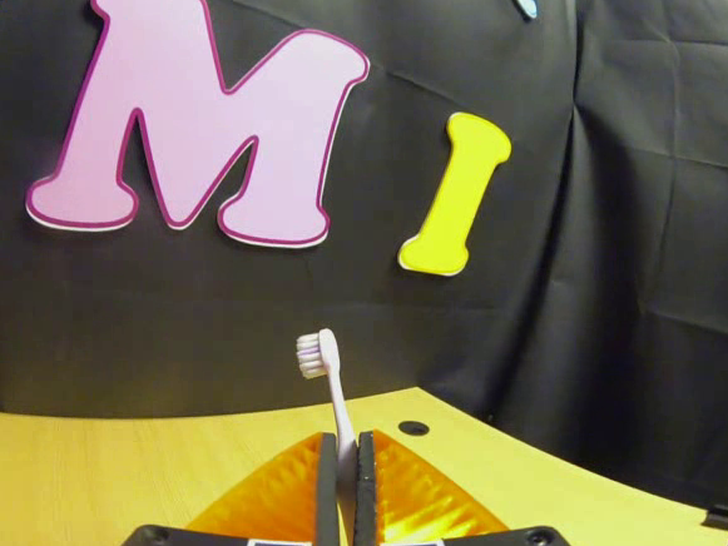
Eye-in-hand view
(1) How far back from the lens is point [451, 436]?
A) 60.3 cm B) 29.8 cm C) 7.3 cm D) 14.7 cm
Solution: A
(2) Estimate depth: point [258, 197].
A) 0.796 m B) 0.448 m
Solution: B
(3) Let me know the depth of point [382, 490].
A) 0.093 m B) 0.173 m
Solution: A
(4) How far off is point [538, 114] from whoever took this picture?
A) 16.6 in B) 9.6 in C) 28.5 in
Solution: C
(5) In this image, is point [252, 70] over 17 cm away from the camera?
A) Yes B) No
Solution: A
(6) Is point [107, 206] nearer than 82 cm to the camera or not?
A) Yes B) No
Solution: A
